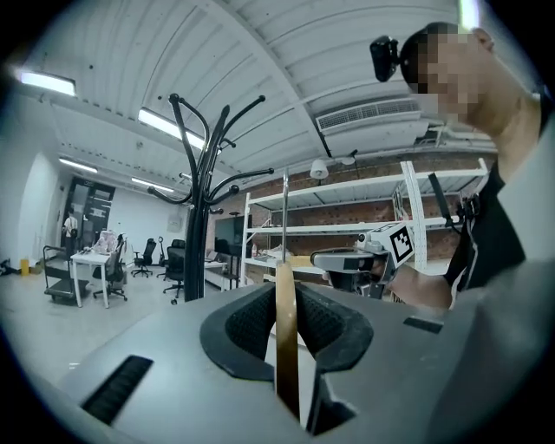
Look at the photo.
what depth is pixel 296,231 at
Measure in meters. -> 1.386 meters
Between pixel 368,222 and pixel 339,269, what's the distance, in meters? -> 1.739 meters
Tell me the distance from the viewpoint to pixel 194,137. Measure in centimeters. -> 133.1 centimeters
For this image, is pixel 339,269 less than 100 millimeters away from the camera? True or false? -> False
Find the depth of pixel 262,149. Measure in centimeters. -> 218.4 centimeters
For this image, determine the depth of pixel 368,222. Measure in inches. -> 61.5 inches
